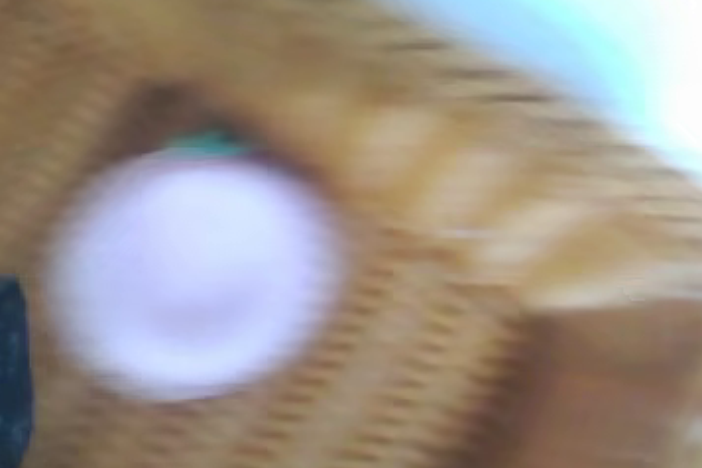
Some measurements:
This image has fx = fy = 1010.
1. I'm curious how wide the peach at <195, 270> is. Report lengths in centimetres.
6.8
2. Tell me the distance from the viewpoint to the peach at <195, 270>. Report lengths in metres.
0.260
